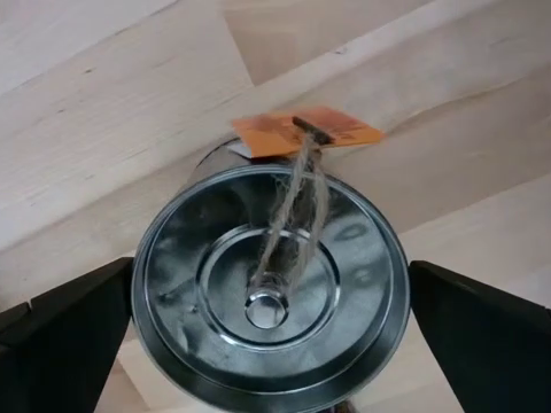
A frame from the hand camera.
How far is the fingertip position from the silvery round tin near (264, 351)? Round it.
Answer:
2 centimetres
